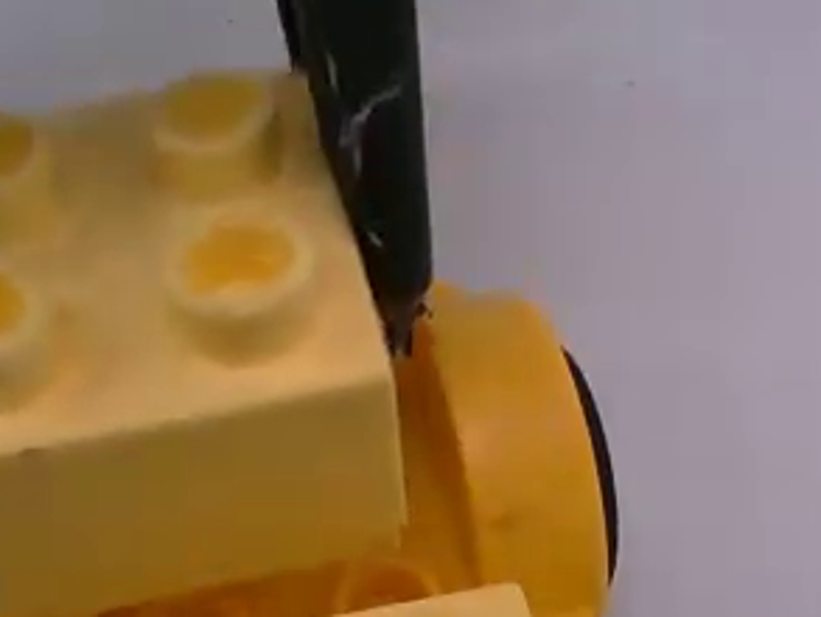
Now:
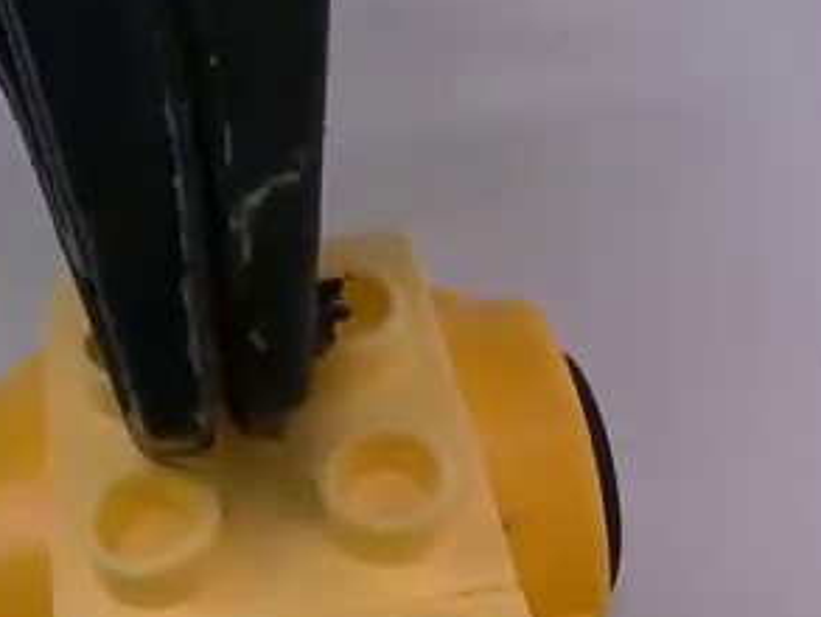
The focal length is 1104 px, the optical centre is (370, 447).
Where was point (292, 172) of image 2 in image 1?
moved
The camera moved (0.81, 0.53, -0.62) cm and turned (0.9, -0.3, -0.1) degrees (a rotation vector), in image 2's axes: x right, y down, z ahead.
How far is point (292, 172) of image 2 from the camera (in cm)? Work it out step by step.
Same point in image 1: it moved, so can't triangulate
Depth ≈ 6.6 cm
